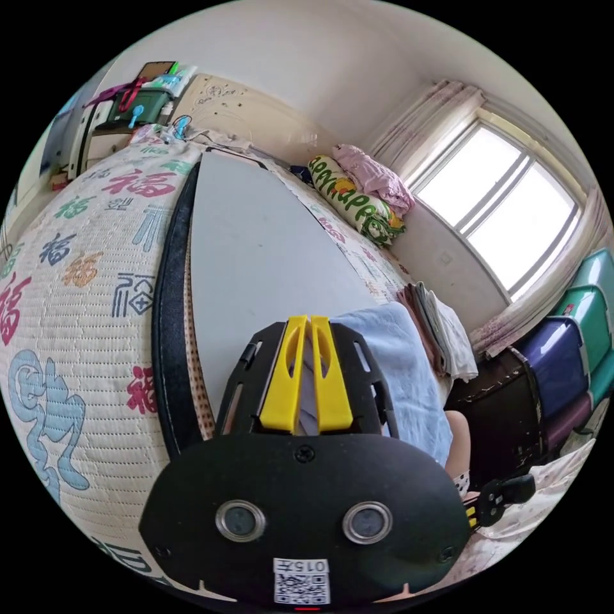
Determine the additional camera distance of the spot at (283, 153) over the spot at (256, 231).
About 122.5 cm
How far are the spot at (254, 258) and the spot at (460, 256) from each other?
About 186.1 cm
What's the depth to the spot at (460, 256)?
About 129.5 cm
Of the spot at (188, 294) and the spot at (179, 389), which sits deeper in the scene?
The spot at (188, 294)
Distance of the spot at (179, 389) relative to the spot at (175, 350)?
About 5.0 cm
Along the viewing direction, how far away is the spot at (254, 258)?
About 36.7 cm
So how far away from us is the spot at (175, 350) in this picture?
About 18.6 cm
What is the distance between the spot at (188, 294) and the spot at (256, 231), measured point to point?
About 28.2 cm
